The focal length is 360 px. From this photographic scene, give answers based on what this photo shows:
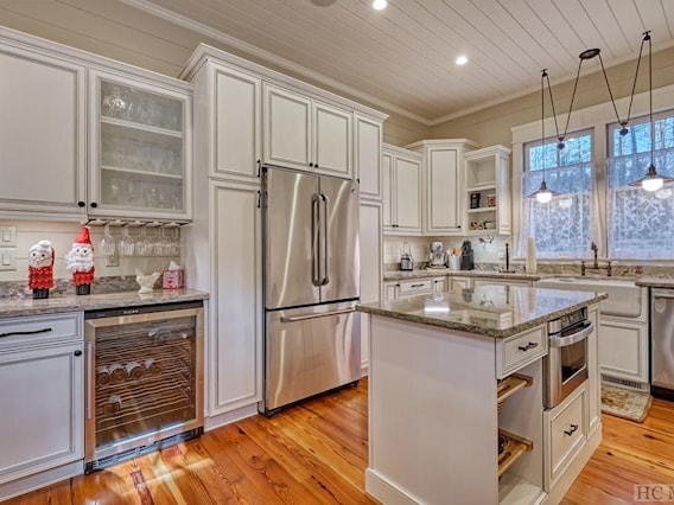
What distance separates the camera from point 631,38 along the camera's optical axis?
10.9 ft

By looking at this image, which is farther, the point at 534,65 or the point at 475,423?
the point at 534,65

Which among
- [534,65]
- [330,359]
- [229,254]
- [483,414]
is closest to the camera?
[483,414]

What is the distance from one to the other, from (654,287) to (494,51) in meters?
2.54

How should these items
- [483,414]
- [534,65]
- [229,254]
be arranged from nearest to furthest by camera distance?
[483,414], [229,254], [534,65]

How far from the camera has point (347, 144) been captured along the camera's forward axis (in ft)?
10.8

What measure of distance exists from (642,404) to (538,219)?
83.9 inches

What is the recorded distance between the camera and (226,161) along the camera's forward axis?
2.52 meters

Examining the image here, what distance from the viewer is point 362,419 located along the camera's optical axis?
265 cm

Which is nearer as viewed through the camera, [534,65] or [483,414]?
[483,414]

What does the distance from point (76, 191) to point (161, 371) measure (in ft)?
4.08

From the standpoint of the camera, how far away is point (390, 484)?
1.71 m

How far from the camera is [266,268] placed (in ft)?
8.76

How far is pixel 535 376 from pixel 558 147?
330cm

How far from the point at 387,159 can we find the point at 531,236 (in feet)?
6.36

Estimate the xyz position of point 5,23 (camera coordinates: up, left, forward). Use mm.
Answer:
(1458, 2106, 2252)

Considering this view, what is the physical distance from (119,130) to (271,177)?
1.06 metres

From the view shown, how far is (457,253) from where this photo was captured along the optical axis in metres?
4.87

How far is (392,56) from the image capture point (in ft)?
11.8

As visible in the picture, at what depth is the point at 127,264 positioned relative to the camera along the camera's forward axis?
2.64 metres

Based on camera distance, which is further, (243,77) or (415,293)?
(415,293)

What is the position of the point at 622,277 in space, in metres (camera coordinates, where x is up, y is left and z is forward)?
(-0.24, -2.68, 3.41)

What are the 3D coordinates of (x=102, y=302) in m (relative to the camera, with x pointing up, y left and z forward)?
(-0.29, 1.34, 2.03)
